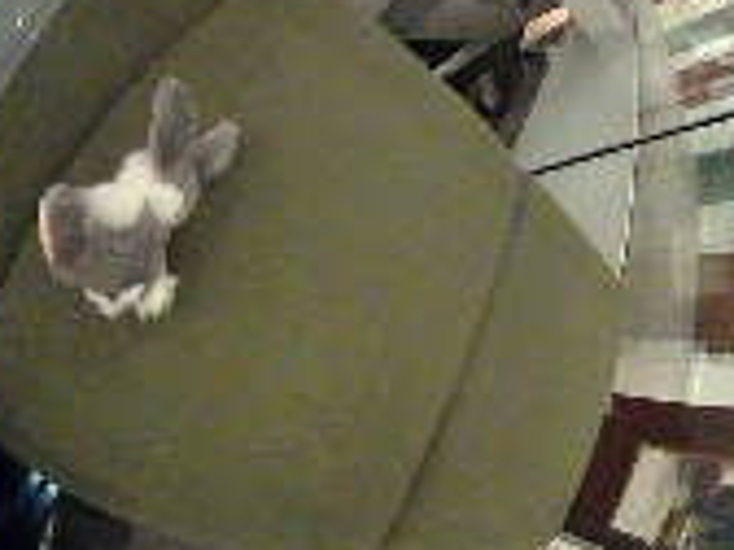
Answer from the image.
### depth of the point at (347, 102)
It's 39.0 cm away.

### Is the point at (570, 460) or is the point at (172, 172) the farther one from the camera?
The point at (570, 460) lies farther out.

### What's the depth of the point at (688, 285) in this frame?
152.3 cm, roughly.

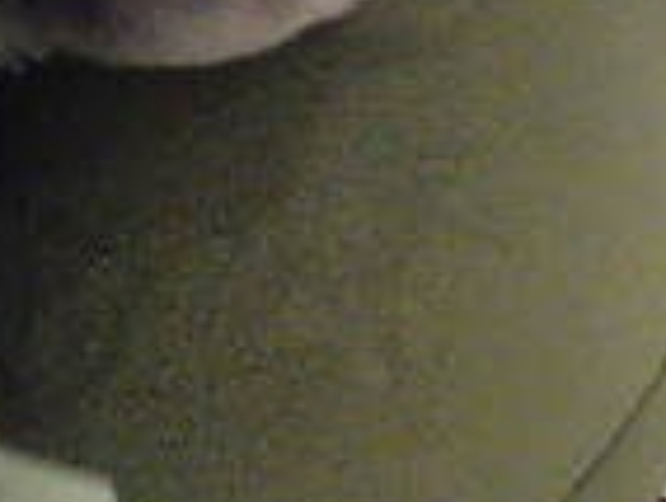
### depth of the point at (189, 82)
It's 8.5 cm away.

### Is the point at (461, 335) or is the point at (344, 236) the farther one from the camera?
The point at (461, 335) lies farther out.

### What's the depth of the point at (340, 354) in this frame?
12.5 cm, roughly.

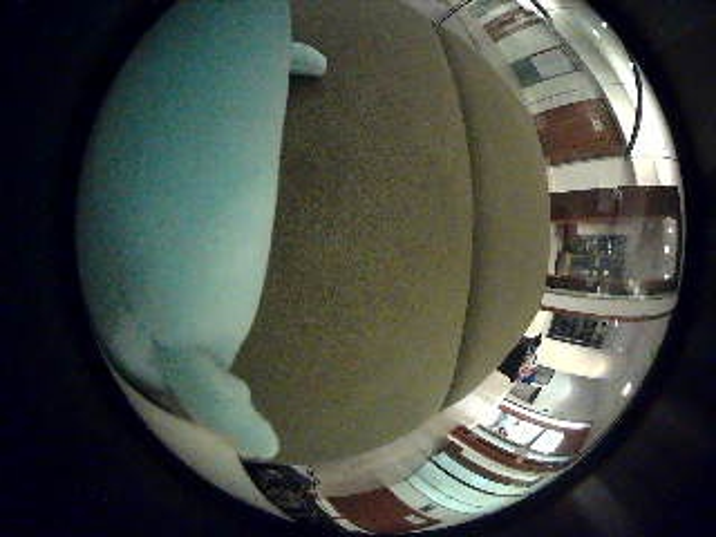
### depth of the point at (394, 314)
It's 10.3 cm away.

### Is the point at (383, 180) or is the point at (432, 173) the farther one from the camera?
The point at (432, 173) lies farther out.

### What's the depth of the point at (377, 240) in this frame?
9.8 cm, roughly.

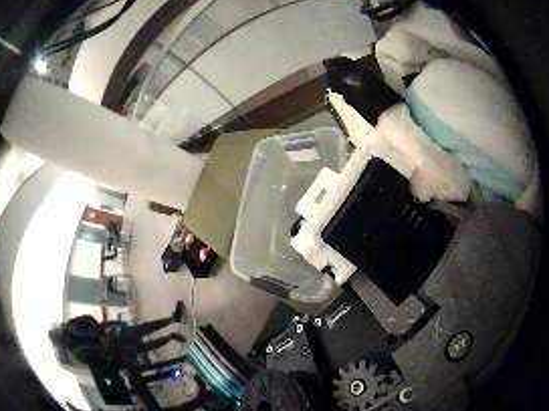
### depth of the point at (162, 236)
It's 234.3 cm away.

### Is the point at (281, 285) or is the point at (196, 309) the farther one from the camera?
The point at (196, 309) lies farther out.

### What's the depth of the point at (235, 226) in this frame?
75.4 cm, roughly.

